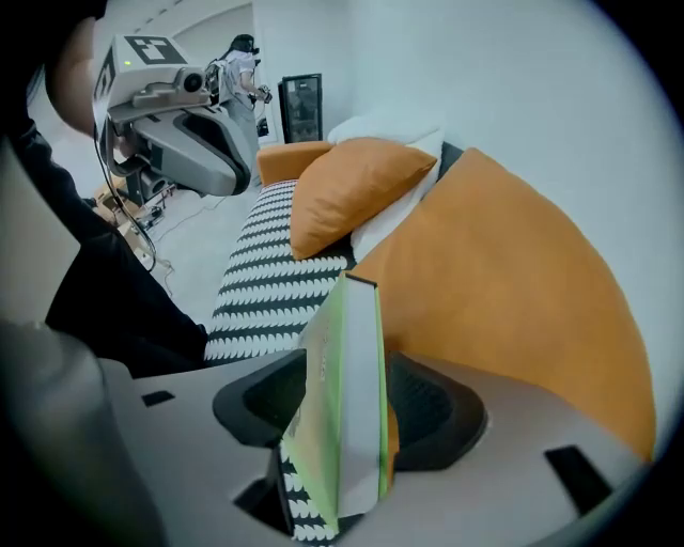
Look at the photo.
Operator: Need depth of point (406, 258) from the camera.
Robot: 21.6 cm
Operator: Need depth of point (217, 233) from the camera.
Robot: 102.3 cm
Operator: Need depth of point (298, 230) from the camera.
Robot: 41.0 cm
Operator: Need depth of point (345, 305) from the camera.
Robot: 10.6 cm
Operator: Need depth of point (223, 355) from the camera.
Robot: 29.8 cm
Operator: Need depth of point (433, 285) from the camera.
Robot: 17.2 cm
